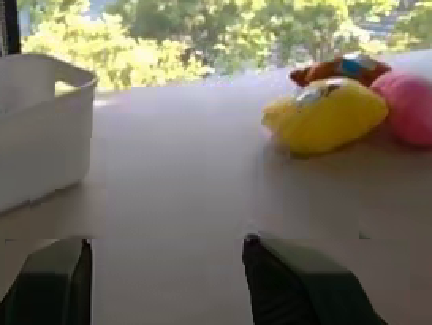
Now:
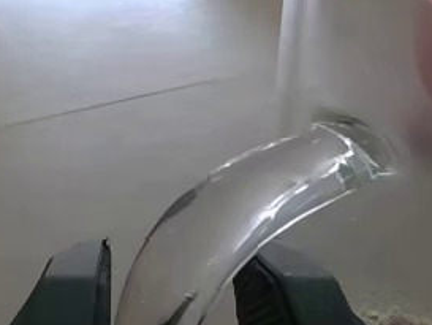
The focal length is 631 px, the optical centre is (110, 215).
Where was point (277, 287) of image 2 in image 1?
on the gripper
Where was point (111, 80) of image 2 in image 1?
hidden
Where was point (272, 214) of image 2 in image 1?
moved
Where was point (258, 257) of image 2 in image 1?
on the gripper
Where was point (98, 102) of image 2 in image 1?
out of view
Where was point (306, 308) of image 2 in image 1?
on the gripper
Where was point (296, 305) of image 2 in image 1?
on the gripper
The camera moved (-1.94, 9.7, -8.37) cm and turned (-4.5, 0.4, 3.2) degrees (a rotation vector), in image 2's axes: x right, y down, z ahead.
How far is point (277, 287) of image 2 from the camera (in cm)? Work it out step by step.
In image 1: it moves with the camera, so can't triangulate
Depth ~ 7.8 cm
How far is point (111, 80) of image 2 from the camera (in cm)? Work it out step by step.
In image 1: hidden, so can't triangulate
Depth ~ 34.7 cm
